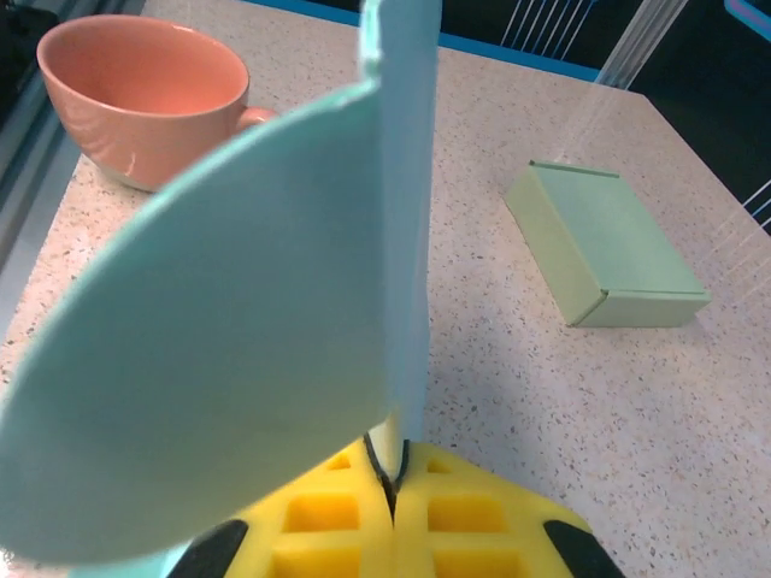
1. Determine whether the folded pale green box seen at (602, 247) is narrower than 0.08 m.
No
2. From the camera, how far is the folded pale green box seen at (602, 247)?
Approx. 36.4 cm
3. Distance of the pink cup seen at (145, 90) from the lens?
Approx. 33.6 cm
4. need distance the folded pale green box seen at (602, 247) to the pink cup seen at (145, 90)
Approx. 36.0 cm
